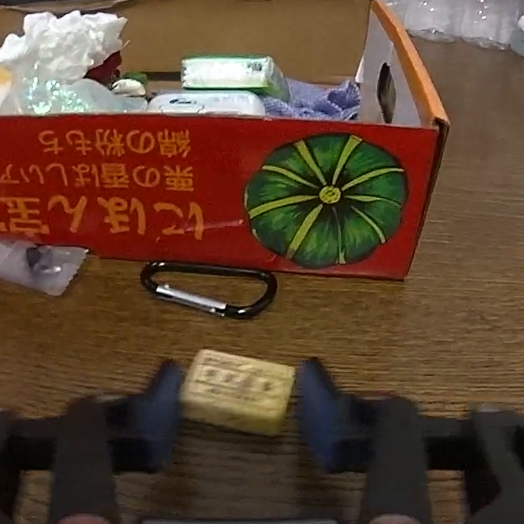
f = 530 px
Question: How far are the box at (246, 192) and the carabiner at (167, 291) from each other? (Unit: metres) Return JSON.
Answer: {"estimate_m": 0.050}

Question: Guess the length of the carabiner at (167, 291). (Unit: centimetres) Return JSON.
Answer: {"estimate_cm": 5.3}

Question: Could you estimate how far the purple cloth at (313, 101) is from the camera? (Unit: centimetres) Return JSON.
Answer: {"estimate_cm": 28.4}

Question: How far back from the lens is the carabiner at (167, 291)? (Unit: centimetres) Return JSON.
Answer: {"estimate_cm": 20.6}

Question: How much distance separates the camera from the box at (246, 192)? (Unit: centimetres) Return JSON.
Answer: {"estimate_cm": 19.4}

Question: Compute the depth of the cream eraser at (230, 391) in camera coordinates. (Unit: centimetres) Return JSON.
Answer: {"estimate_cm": 14.7}

